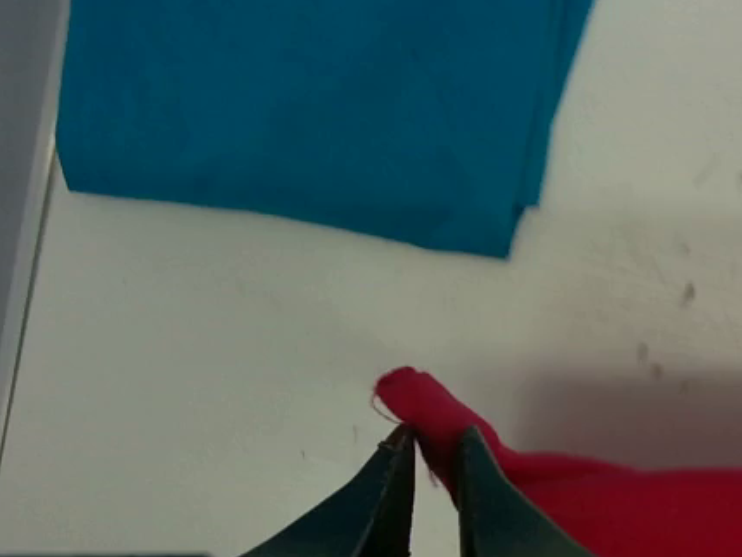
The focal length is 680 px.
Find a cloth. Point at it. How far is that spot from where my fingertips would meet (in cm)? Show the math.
Where the fingertips would meet: at (430, 470), depth ≈ 14.8 cm
Cloth: at (350, 83), depth ≈ 28.4 cm
Forward = object depth - fingertip depth = 28.4 - 14.8 = 13.6 cm
Right of the fingertips ≈ -4.2 cm
Down from the fingertips ≈ -14.0 cm
Total distance = sqrt(forward^2 + right^2 + down^2) = sqrt(13.6^2 + (-4.2)^2 + (-14.0)^2) = 20.0 cm
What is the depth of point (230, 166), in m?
0.29
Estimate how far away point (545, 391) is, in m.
0.32
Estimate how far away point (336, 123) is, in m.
0.29
